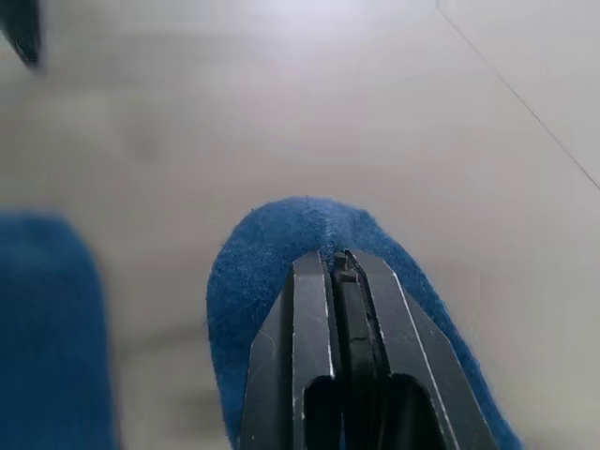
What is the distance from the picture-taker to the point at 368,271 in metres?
0.078

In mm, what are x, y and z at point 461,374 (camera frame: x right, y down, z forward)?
(27, 25, 60)

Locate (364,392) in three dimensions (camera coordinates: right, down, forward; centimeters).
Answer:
(1.1, 2.8, 6.0)

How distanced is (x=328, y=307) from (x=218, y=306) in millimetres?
48

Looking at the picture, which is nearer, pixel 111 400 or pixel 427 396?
pixel 427 396

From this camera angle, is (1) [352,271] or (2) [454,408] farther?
(1) [352,271]

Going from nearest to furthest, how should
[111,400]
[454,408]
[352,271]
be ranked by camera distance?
[454,408] < [352,271] < [111,400]

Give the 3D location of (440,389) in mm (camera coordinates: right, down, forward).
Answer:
(22, 25, 56)

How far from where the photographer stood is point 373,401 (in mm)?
60

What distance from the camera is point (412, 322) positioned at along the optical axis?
6.7 cm

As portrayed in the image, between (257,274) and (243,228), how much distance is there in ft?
0.061

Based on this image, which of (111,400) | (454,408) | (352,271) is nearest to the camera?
(454,408)

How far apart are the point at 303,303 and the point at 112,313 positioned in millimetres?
102

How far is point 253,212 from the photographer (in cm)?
12.1

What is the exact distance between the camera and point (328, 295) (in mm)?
72

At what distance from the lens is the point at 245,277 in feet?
0.354

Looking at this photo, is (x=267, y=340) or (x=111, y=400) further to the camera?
(x=111, y=400)

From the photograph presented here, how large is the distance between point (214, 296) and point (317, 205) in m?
0.042

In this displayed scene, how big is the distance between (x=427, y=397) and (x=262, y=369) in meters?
0.026

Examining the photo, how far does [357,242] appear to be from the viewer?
0.116 metres

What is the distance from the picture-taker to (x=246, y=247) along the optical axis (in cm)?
11.3

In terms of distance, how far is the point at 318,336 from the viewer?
0.206ft

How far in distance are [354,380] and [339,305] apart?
15 millimetres
